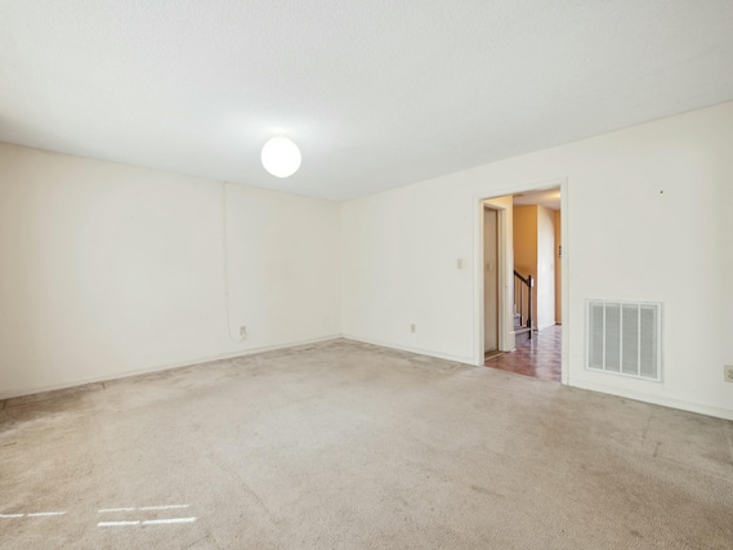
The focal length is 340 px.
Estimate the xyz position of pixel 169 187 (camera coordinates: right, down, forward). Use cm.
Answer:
(-241, -107, 411)

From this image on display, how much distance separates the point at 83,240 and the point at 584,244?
5088mm

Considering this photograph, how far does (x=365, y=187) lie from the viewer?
4.98 metres

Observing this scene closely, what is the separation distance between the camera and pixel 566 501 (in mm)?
1657

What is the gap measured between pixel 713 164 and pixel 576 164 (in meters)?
0.95

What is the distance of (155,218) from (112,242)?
0.52m

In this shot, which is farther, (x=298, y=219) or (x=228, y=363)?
(x=298, y=219)

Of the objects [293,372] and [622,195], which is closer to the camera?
[622,195]

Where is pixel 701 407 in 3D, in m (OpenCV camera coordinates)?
(2.61, 1.03, 2.64)

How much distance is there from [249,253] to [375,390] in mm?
2766

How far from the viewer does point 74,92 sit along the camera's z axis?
2.25m

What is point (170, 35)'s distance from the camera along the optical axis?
1.72 meters

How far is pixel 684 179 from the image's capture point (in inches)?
107

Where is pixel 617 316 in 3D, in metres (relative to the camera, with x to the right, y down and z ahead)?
(2.26, 0.37, 3.05)

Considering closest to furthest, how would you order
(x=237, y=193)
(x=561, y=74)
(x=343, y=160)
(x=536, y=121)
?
(x=561, y=74) < (x=536, y=121) < (x=343, y=160) < (x=237, y=193)

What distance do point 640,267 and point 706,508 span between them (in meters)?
1.92

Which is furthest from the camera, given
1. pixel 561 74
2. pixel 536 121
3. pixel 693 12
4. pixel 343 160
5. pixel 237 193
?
pixel 237 193

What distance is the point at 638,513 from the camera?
5.17 ft

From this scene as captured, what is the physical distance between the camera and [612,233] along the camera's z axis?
3.07m

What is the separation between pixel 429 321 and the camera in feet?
15.2

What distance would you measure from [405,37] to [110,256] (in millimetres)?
3741

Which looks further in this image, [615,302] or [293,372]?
[293,372]

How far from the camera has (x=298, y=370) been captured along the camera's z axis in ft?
13.1
